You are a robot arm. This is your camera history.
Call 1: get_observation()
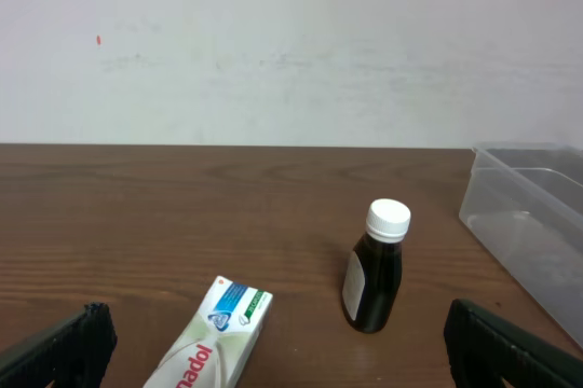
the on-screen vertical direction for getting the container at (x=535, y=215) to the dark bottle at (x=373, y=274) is down
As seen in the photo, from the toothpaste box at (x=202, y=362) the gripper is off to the right.
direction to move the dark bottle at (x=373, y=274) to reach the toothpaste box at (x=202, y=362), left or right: left
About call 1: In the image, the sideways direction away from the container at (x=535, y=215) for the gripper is left.
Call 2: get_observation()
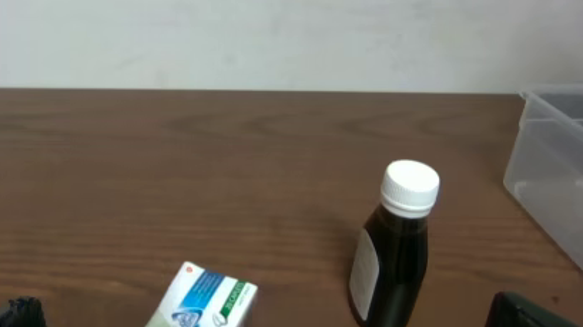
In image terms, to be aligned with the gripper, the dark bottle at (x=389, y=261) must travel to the left.
